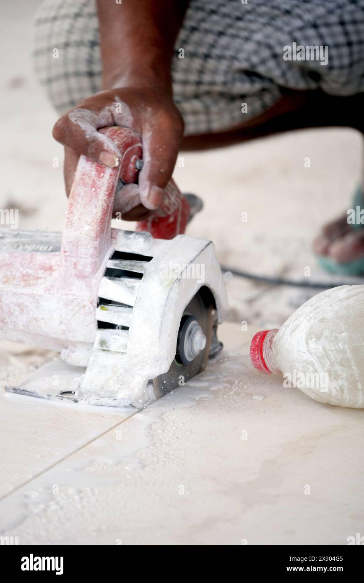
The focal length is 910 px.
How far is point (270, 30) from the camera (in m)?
0.912
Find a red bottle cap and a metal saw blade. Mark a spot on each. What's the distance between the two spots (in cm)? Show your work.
Red bottle cap: at (259, 352), depth ~ 67.4 cm
Metal saw blade: at (199, 360), depth ~ 70.8 cm
Difference across the image ~ 4.4 cm
Depth difference = 70.8 - 67.4 = 3.4 cm
Distance = sqrt(difference across the image**2 + depth difference**2) = sqrt(4.4**2 + 3.4**2) = 5.6 cm
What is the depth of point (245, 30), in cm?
91.9
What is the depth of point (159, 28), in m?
0.795
